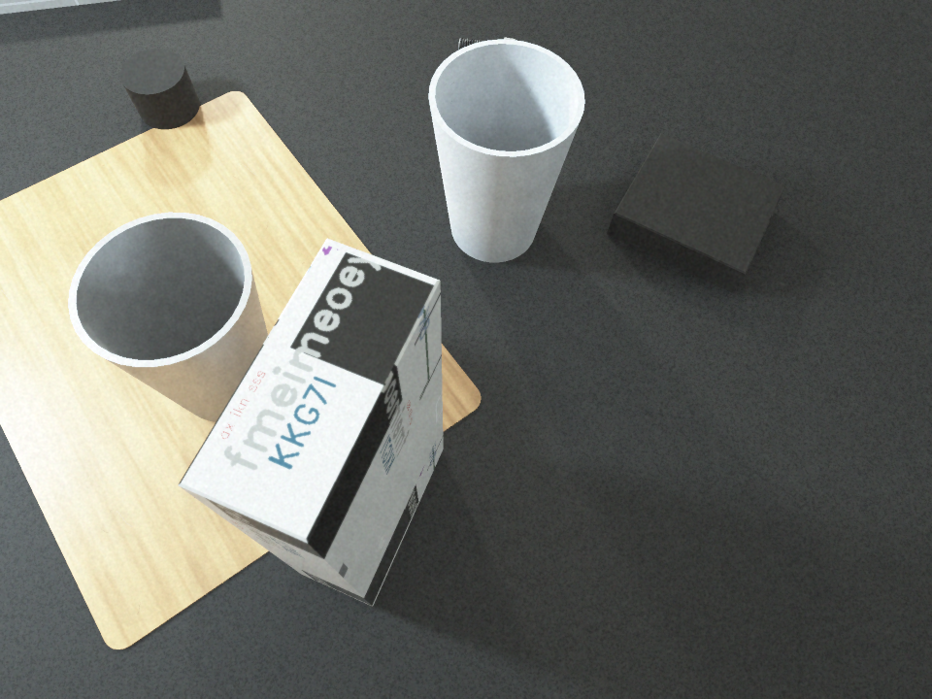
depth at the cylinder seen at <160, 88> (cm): 42.2
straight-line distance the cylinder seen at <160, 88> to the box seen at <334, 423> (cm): 33.0
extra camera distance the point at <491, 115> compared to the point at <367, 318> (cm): 17.7
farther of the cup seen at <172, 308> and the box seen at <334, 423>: cup
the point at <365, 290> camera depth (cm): 20.5
